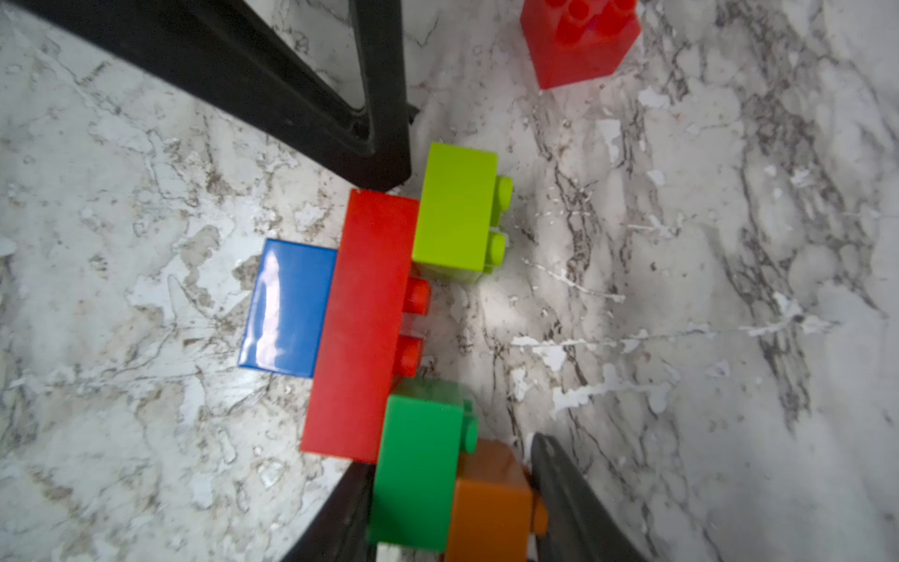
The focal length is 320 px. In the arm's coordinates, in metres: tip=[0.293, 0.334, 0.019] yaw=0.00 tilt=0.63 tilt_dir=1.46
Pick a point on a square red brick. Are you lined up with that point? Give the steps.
Square red brick: pixel (579, 39)
Going straight down, the gripper lands at: (453, 458)
Error right in the picture ≈ 0.041 m
Error up in the picture ≈ 0.127 m
Picture right, in the arm's axes = (cos(yaw), sin(yaw)) = (cos(0.00), sin(0.00)) = (1.000, 0.000)
Picture up, in the arm's axes = (-sin(yaw), cos(yaw)) = (0.000, 1.000)
Move = error right * picture right + error up * picture up = 0.041 * (1.000, 0.000) + 0.127 * (0.000, 1.000) = (0.041, 0.127) m
New position = tip + move = (0.293, 0.334) + (0.041, 0.127) = (0.334, 0.461) m
Distance to move = sqrt(0.041^2 + 0.127^2) = 0.133 m
Lined up (within 0.02 m)? 0.133 >= 0.02, so no
